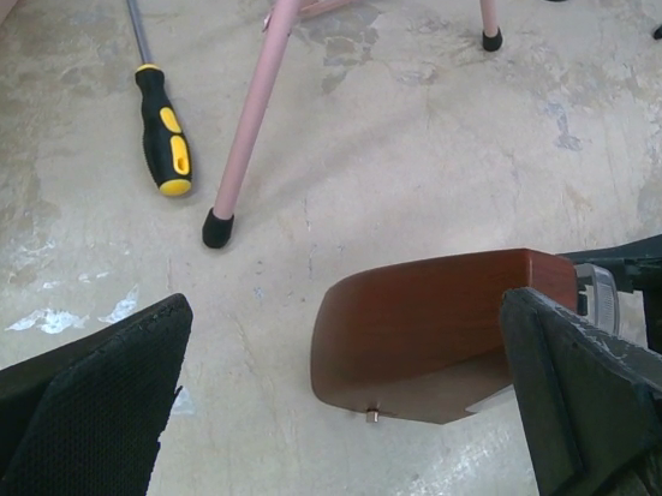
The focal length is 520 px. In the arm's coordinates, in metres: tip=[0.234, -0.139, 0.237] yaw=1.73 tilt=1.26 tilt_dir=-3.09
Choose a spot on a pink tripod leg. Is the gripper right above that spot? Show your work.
Pink tripod leg: at (218, 225)
Going straight down, the gripper lands at: (257, 379)
Gap right in the picture ~ -0.038 m
Gap up in the picture ~ 0.095 m
Picture right, in the arm's axes = (cos(yaw), sin(yaw)) = (cos(1.73), sin(1.73)) = (-0.159, 0.987)
Picture up, in the arm's axes = (-sin(yaw), cos(yaw)) = (-0.987, -0.159)
Move = gap right * picture right + gap up * picture up = -0.038 * (-0.159, 0.987) + 0.095 * (-0.987, -0.159) = (-0.088, -0.053) m
Goal = tip + move = (0.234, -0.139) + (-0.088, -0.053) = (0.146, -0.192) m
Distance to move = sqrt((-0.088)**2 + (-0.053)**2) = 0.103 m
Lined up (within 0.02 m)? 0.103 >= 0.02, so no
